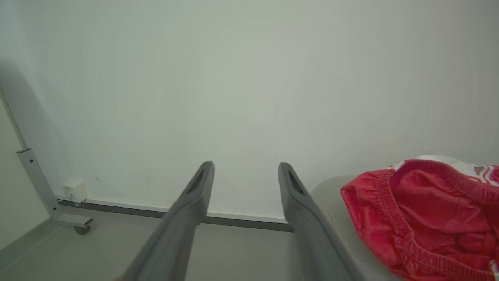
Is the clothing lost if only the left half of the frame is kept?
Yes
If this photo were placed immediately to the right of another photo, would the white plug box at pixel <73, 187> be closer to the join than to this photo's outer edge?
Yes
